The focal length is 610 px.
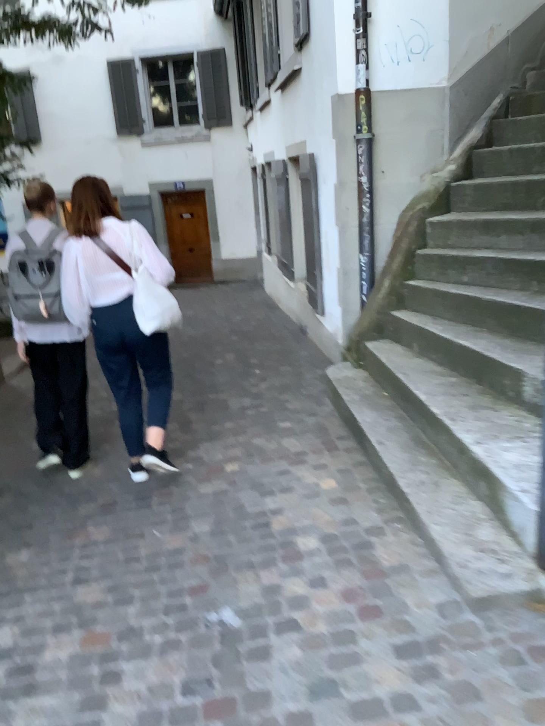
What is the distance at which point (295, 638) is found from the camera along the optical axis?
2.06m

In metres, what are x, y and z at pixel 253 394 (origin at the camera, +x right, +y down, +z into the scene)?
(-0.15, 0.32, 4.93)

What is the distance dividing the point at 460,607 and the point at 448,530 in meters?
0.35

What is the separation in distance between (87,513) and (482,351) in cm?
230

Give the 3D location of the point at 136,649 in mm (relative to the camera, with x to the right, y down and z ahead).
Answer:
(-469, 1023, 2117)

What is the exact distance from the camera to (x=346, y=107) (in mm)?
4492

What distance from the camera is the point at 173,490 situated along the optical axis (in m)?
3.36

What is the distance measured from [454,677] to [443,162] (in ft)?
12.2

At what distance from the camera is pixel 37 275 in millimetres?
3338

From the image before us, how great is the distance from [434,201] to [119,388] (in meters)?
2.61

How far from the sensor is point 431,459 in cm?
297

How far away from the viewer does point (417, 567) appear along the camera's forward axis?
7.79 ft

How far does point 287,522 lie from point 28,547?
4.11 ft

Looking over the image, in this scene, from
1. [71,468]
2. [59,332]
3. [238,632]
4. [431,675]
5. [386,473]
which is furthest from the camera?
[71,468]

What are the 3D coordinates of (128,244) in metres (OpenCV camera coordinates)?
(-0.74, -0.57, 3.12)

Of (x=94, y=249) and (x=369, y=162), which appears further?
(x=369, y=162)

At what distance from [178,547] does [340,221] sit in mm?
2914

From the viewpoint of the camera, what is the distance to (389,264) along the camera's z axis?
4316 millimetres

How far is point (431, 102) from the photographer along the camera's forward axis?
4.46 metres

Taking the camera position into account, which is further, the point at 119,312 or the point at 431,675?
the point at 119,312

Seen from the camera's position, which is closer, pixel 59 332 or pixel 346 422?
pixel 59 332

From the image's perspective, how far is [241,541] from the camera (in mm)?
2729

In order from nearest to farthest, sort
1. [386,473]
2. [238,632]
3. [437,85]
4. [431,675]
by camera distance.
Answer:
[431,675] → [238,632] → [386,473] → [437,85]
